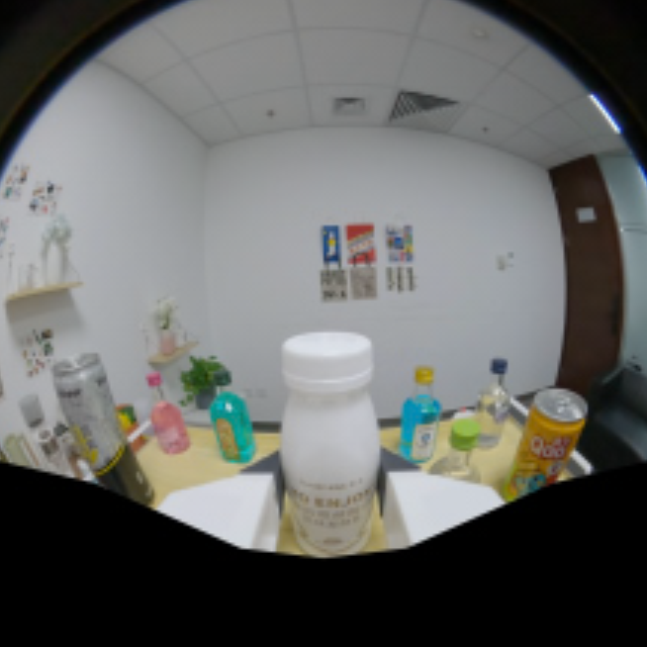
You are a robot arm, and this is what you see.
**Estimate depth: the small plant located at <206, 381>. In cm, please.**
128.3 centimetres

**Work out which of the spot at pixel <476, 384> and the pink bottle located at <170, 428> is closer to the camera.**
The pink bottle located at <170, 428>

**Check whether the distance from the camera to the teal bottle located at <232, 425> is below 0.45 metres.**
Yes

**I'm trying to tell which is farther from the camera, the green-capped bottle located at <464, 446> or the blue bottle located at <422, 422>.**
The blue bottle

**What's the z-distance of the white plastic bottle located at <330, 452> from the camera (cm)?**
9.0 centimetres

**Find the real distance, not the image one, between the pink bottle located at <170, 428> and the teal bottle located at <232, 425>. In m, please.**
0.087 metres

